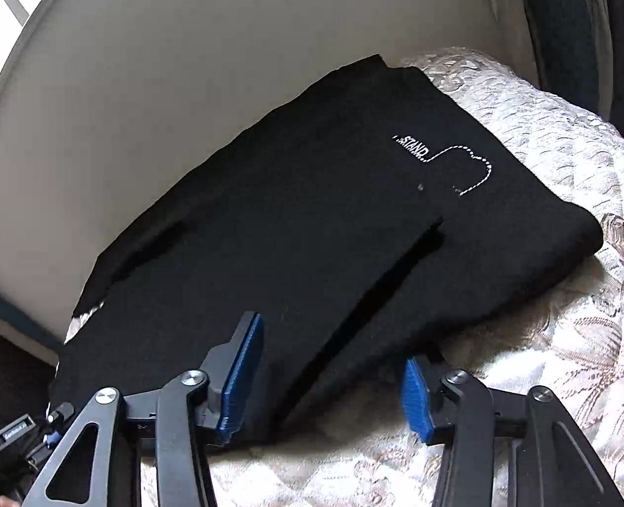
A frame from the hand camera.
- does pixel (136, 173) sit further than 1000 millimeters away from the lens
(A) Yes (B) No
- (B) No
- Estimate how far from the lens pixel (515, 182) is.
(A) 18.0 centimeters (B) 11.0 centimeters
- (B) 11.0 centimeters
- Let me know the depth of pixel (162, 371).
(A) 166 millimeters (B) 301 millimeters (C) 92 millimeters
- (A) 166 millimeters
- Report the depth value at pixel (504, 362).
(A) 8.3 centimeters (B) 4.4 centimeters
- (A) 8.3 centimeters
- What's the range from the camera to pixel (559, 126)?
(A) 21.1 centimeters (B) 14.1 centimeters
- (B) 14.1 centimeters
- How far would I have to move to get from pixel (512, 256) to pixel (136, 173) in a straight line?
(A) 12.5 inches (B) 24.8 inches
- (B) 24.8 inches
